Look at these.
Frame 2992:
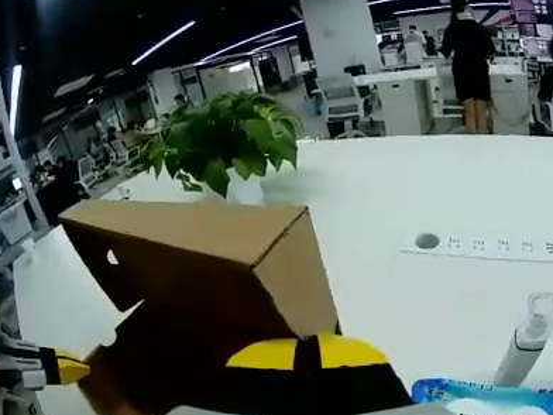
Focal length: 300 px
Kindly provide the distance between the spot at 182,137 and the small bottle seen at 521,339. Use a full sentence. The Euclidean distance from the spot at 182,137 to the small bottle seen at 521,339 measures 623 mm.
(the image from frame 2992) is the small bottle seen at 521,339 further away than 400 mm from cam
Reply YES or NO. NO
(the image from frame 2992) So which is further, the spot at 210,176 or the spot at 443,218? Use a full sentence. Comparing the spot at 443,218 and the spot at 210,176, the more distant object is the spot at 210,176.
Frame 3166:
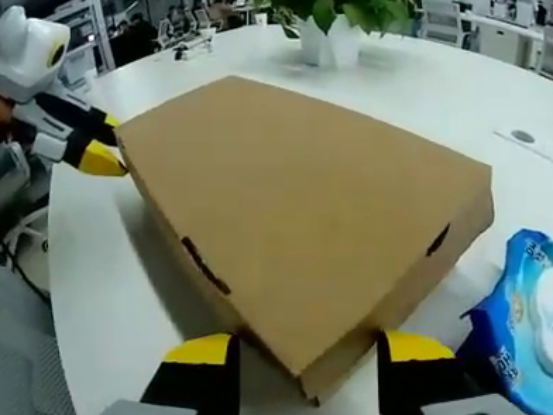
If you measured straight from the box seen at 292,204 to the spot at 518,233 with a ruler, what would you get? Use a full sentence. The 3D distance between the box seen at 292,204 and the spot at 518,233 comes to 165 mm.
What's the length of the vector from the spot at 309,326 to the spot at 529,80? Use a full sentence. The actual distance between the spot at 309,326 and the spot at 529,80 is close to 865 mm.
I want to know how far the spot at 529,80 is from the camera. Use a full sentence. In camera coordinates, the spot at 529,80 has a depth of 519 mm.
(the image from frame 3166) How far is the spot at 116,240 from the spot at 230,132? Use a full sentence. The vector from the spot at 116,240 to the spot at 230,132 has a length of 175 mm.
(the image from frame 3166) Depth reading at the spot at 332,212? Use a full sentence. In camera coordinates, the spot at 332,212 has a depth of 131 mm.
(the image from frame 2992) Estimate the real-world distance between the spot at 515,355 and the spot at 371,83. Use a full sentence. The vector from the spot at 515,355 to the spot at 371,83 has a length of 3126 mm.
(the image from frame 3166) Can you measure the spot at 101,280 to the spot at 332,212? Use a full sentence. As the crow flies, the spot at 101,280 to the spot at 332,212 is 229 mm.
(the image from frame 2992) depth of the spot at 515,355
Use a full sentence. The camera is separated from the spot at 515,355 by 161 mm.
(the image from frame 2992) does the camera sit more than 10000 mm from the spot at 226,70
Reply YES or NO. NO
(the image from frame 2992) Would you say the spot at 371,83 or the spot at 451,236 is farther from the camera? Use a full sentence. Of the pair the spot at 371,83 and the spot at 451,236, the one farther out is the spot at 371,83.
